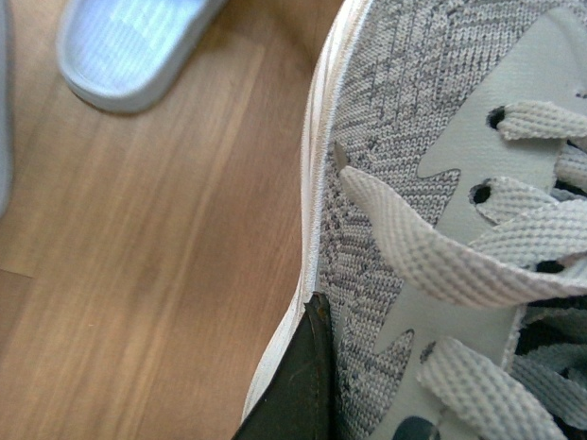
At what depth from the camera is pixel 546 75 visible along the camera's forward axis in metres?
0.069

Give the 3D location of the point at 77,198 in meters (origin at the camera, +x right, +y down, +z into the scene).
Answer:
(-0.153, -0.015, 0.266)

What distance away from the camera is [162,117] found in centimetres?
28.3

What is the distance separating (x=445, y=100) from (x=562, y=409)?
2.39 inches

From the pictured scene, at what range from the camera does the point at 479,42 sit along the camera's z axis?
74 millimetres

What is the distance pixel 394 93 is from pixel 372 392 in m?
0.062

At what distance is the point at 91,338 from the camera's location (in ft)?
0.865

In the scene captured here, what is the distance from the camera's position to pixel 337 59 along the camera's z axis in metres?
0.099

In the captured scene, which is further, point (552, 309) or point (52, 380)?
point (52, 380)

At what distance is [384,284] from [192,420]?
262 millimetres

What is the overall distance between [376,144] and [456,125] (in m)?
0.018

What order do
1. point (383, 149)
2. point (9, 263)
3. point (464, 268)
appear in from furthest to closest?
point (9, 263) > point (383, 149) > point (464, 268)

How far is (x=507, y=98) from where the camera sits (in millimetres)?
69

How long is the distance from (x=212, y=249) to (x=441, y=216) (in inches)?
9.34

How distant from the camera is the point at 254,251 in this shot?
29.6 cm

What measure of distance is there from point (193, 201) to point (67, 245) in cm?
9.1

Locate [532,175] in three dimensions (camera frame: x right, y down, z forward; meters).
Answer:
(0.041, -0.008, 0.064)

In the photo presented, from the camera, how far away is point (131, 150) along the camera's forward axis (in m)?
0.277

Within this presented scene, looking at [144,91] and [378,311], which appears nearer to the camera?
[378,311]

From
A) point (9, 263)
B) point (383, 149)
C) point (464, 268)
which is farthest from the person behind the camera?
point (9, 263)

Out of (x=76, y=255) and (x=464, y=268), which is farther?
(x=76, y=255)

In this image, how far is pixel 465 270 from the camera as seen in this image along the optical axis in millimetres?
58

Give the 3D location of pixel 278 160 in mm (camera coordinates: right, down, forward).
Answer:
(-12, -47, 303)
